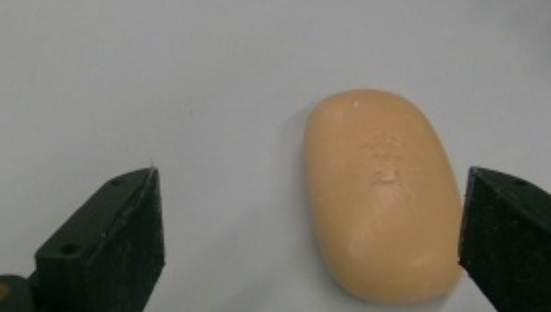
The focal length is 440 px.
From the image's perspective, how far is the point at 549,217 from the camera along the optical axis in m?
0.08

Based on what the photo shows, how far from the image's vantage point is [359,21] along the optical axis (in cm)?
24.7

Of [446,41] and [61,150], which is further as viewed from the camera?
[446,41]

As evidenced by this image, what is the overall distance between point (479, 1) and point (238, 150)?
176 millimetres

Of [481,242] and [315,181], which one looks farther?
[315,181]

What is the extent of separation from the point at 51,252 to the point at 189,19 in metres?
0.20

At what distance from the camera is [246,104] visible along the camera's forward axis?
0.21 m

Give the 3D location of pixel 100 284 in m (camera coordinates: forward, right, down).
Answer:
(0.068, -0.028, 0.020)

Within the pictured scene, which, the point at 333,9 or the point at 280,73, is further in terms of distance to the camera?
the point at 333,9

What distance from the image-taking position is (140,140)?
7.69 inches

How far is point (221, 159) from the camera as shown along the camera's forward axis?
0.632 ft

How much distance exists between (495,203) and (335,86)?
140 mm

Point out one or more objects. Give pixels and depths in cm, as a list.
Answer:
- soap (383, 195): 15.9 cm

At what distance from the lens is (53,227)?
17.0 cm

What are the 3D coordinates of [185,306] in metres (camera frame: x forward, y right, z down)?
(0.157, -0.033, 0.055)

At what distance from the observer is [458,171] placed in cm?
19.7

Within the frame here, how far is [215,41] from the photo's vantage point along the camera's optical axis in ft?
0.76

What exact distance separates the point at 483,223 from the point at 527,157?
133 mm
